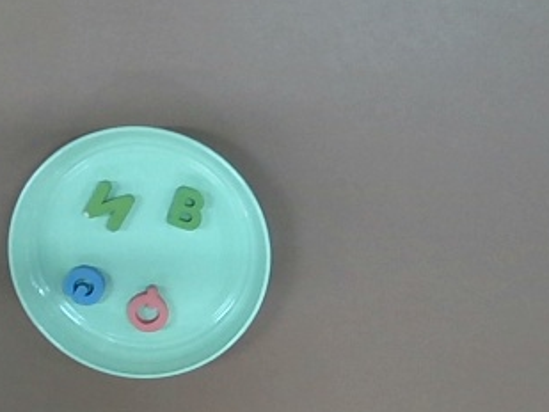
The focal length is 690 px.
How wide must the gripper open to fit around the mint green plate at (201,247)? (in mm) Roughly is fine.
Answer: Just about 196 mm.
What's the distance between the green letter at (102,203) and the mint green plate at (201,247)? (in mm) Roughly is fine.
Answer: Around 84 mm, point to point.
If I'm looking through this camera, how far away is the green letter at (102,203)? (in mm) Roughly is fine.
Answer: Depth: 528 mm.
